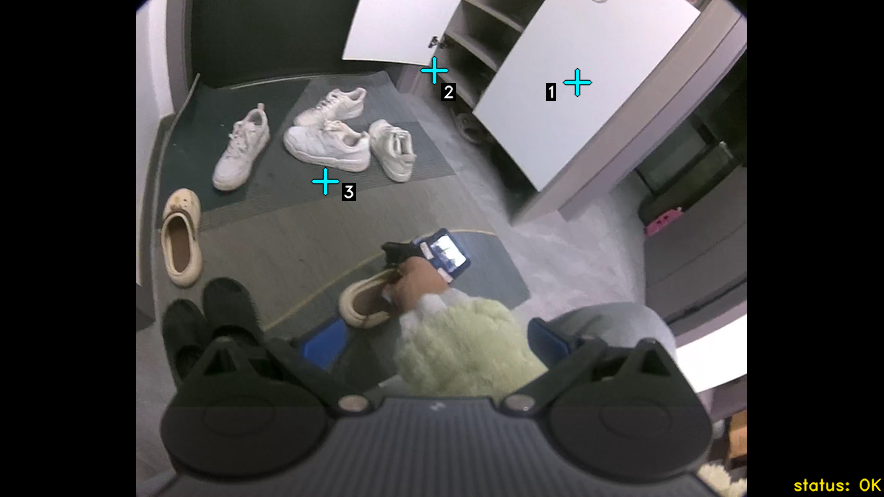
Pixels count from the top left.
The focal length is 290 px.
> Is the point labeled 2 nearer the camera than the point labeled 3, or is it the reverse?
The point labeled 3.
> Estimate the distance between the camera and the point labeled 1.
Roughly 586mm.
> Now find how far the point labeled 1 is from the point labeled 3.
Roughly 748mm.
